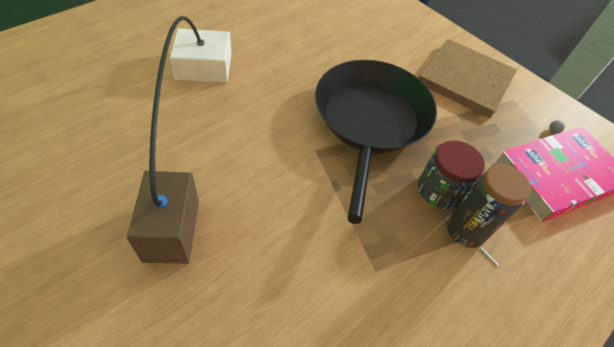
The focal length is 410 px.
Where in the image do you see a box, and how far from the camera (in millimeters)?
(468, 77), 891 millimeters

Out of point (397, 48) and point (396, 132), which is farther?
point (397, 48)

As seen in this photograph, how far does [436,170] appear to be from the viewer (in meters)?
0.661

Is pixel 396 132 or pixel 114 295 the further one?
pixel 396 132

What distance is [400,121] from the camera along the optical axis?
82.1cm

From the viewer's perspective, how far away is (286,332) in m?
0.571

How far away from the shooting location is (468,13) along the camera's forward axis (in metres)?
2.372

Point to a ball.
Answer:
(557, 126)

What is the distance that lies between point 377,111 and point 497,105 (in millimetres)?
252

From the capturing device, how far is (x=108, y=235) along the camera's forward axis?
0.631m

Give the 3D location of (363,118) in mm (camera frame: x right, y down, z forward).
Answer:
(113, -111, 817)

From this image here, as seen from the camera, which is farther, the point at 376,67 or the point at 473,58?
the point at 473,58

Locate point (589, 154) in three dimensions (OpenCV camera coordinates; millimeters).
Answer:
(535, -36, 771)

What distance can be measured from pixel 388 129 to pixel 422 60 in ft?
0.824

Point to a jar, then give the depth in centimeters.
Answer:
(450, 174), 64.0 centimeters

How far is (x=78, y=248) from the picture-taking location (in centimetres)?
61.4

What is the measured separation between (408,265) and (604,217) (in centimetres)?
39.2

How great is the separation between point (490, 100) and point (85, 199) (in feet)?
2.614

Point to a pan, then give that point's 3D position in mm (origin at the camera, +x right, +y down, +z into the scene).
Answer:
[373,113], at (136, -121, 827)

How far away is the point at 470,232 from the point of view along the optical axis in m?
0.634

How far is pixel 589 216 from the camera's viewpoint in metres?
0.733
